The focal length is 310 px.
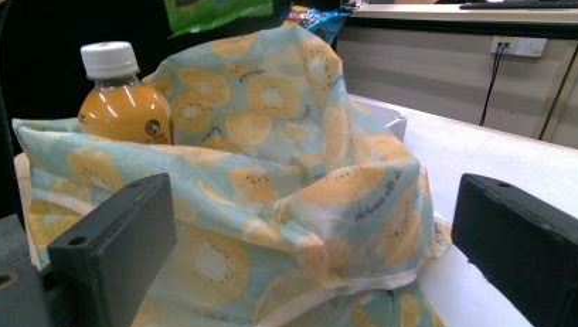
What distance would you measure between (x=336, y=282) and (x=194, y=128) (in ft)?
0.595

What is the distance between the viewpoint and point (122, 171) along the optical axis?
0.175m

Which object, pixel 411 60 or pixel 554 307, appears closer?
pixel 554 307

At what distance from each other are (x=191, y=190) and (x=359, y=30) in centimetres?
174.5

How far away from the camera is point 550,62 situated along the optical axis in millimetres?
1206

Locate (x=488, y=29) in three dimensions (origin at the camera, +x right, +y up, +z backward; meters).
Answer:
(0.637, 0.431, -0.988)

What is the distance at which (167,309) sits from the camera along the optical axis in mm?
177

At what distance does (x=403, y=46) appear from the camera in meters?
1.551

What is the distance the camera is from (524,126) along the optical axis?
1.339m

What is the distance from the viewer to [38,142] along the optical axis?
20.1 centimetres

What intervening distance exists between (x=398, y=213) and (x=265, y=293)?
0.276 ft

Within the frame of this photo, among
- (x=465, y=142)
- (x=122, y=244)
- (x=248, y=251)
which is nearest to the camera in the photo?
(x=122, y=244)

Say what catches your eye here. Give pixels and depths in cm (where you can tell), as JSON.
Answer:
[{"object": "bottle", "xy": [119, 95], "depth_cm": 20.7}, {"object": "cloth bag", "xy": [284, 157]}]

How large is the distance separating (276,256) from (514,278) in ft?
0.363

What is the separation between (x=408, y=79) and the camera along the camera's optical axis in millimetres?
1597

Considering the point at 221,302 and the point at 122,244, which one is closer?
the point at 122,244

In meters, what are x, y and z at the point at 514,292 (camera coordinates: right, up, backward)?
(0.053, -0.030, -0.072)

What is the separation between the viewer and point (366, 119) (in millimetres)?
217
